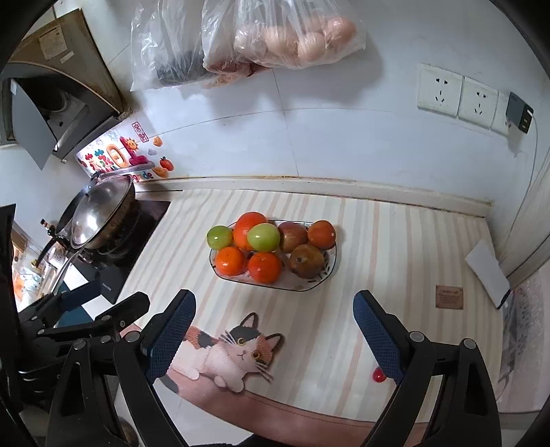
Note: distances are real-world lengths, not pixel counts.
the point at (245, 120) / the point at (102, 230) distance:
49 cm
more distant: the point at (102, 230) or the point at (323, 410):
the point at (102, 230)
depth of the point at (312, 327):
35 cm
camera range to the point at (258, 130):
44 cm
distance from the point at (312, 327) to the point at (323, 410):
16 cm
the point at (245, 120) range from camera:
43 cm
